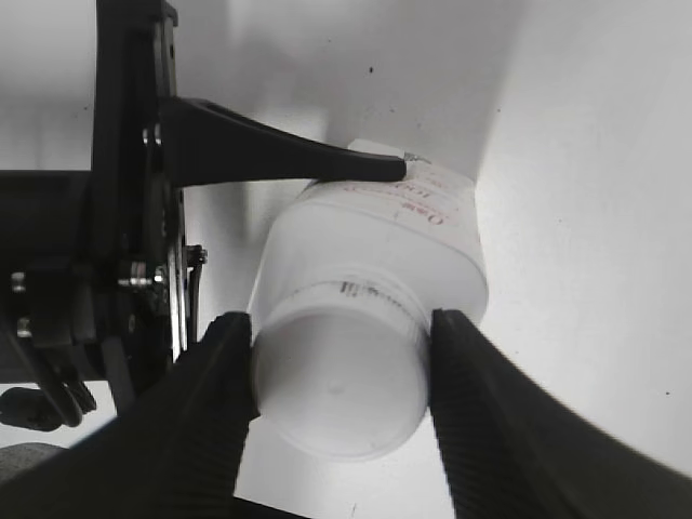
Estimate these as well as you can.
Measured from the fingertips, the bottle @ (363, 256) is 1 in away.
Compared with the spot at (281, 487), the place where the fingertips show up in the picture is higher.
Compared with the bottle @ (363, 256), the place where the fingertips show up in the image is lower.
